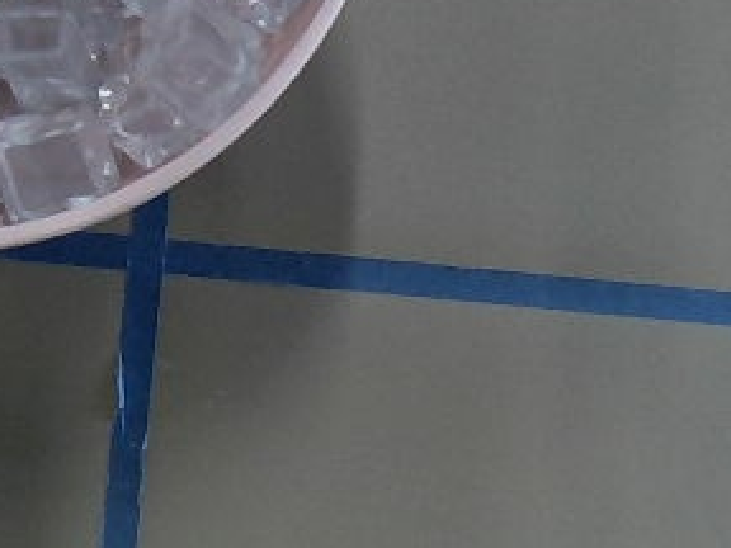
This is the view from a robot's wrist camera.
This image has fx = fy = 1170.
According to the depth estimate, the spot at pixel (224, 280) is 338mm from the camera.
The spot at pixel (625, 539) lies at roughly 340mm from the camera.
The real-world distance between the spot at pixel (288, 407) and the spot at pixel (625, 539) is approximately 107mm.
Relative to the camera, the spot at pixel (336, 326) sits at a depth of 339mm.
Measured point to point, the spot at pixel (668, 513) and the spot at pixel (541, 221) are 94mm apart.
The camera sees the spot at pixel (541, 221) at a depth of 349mm.
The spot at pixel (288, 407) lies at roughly 334mm from the camera.
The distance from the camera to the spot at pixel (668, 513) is 342mm.
